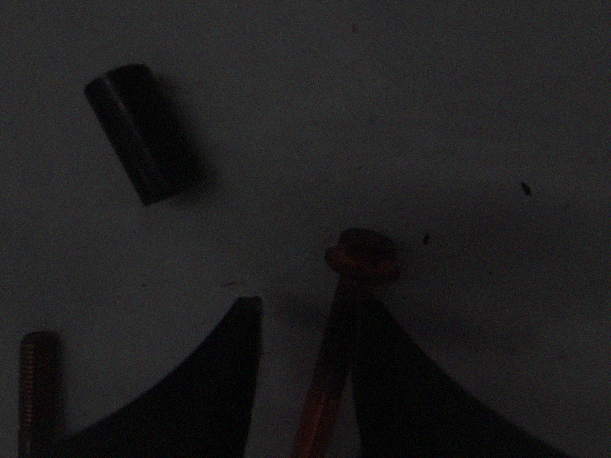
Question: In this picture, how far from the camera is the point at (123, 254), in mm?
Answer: I'd say 145 millimeters.

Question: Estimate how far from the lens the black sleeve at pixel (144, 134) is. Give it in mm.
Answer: It's about 124 millimeters away.

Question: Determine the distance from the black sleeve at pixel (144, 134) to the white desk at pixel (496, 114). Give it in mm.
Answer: Looks like 94 millimeters.

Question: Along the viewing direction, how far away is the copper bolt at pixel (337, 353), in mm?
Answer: The depth is 125 millimeters.

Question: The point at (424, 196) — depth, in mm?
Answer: Roughly 132 millimeters from the viewpoint.

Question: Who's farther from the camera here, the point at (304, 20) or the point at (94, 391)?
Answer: Looks like the point at (94, 391).

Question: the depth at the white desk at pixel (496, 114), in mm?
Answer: The white desk at pixel (496, 114) sits about 127 millimeters away.

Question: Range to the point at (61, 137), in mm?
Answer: Roughly 141 millimeters.

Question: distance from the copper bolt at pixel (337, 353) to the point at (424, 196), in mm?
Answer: Estimated: 49 millimeters.

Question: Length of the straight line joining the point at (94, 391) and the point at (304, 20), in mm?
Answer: Close to 132 millimeters.

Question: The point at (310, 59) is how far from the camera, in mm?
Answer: 129 millimeters.

